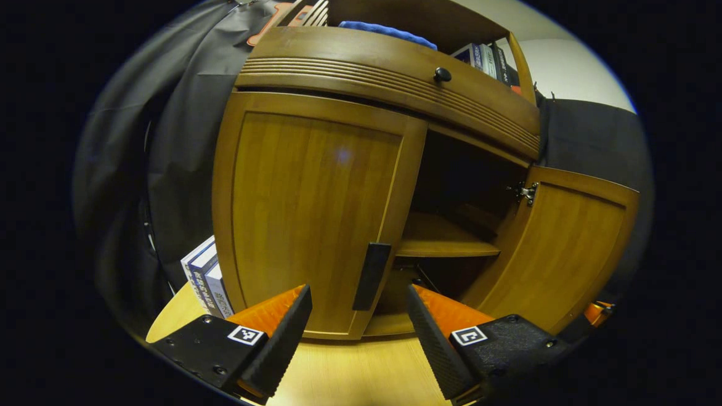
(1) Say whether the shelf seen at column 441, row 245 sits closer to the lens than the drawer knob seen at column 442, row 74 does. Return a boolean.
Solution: False
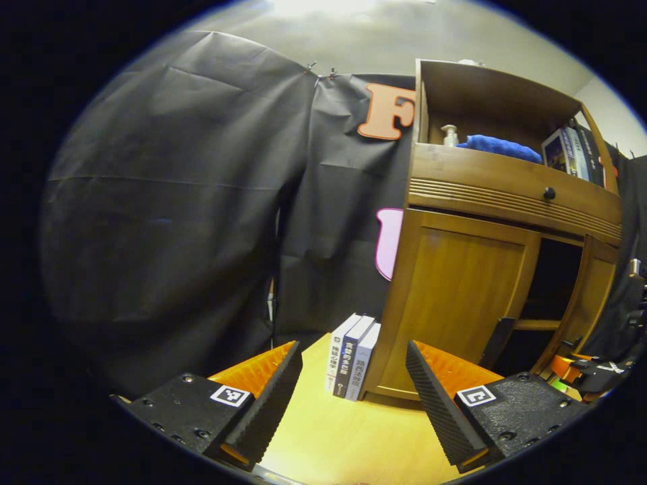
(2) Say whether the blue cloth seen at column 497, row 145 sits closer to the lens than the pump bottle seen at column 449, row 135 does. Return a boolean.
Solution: True
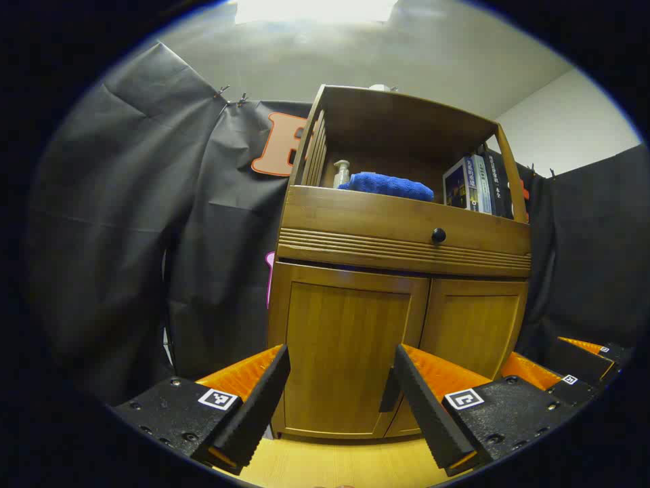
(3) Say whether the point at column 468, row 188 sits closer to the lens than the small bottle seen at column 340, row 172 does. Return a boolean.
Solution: True
